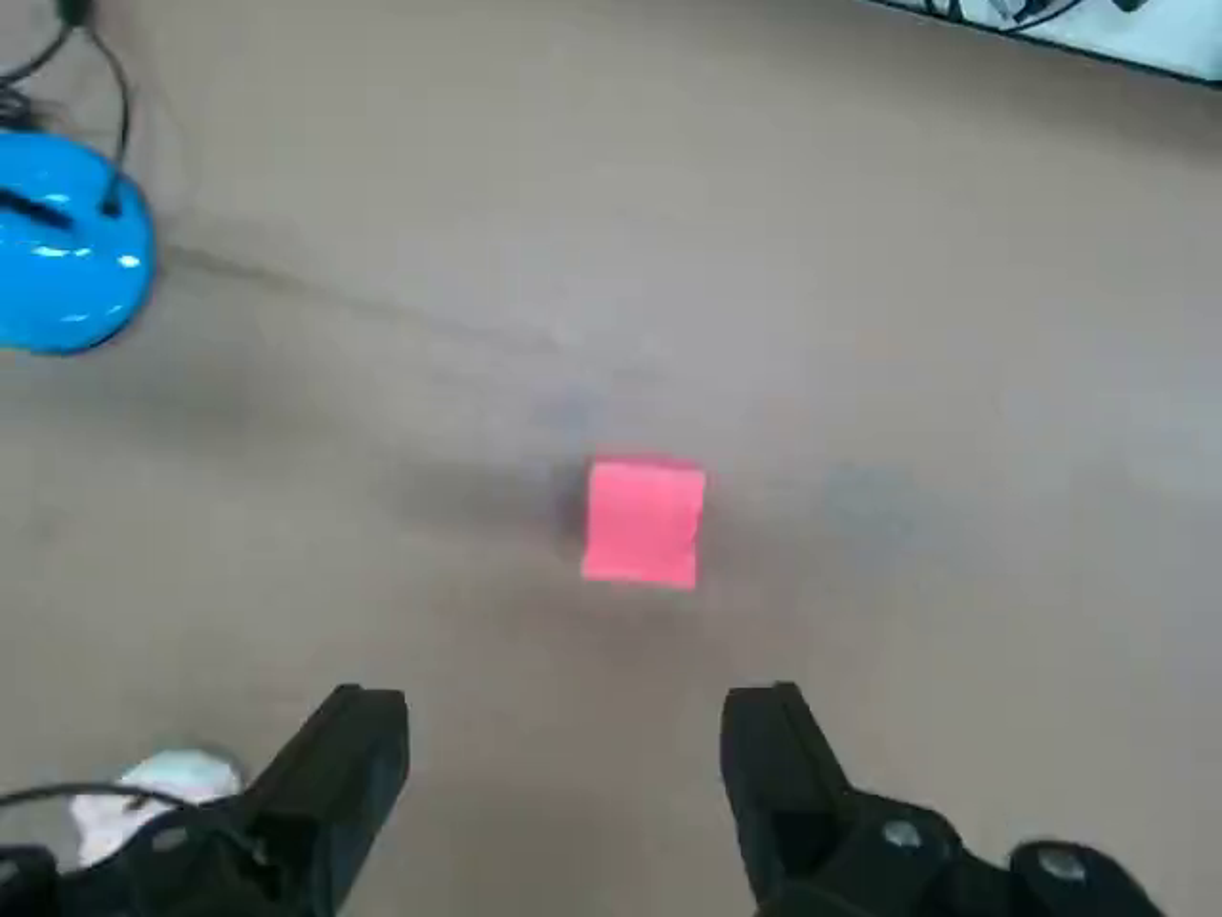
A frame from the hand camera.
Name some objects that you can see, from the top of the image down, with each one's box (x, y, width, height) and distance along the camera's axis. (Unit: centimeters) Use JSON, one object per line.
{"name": "blue round object", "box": [0, 134, 157, 219], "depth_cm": 46.9}
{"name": "pink cube", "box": [582, 458, 124, 132], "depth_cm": 38.8}
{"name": "white object", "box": [71, 749, 171, 120], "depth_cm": 48.8}

